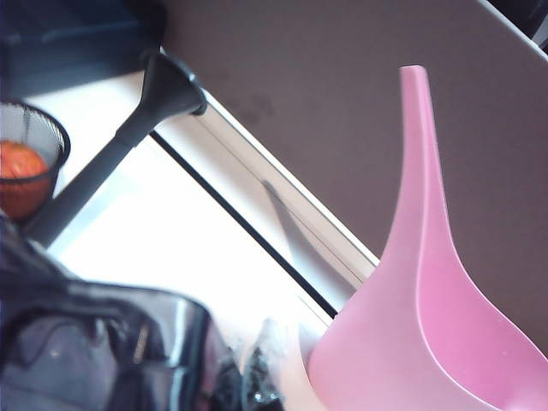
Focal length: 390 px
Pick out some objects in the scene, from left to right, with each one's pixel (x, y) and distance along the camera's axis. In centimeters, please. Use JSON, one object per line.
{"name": "black mesh basket", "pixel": [20, 198], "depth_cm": 33.0}
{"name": "black plastic funnel", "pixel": [169, 88], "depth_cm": 25.9}
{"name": "pink watering can", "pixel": [419, 335], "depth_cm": 30.1}

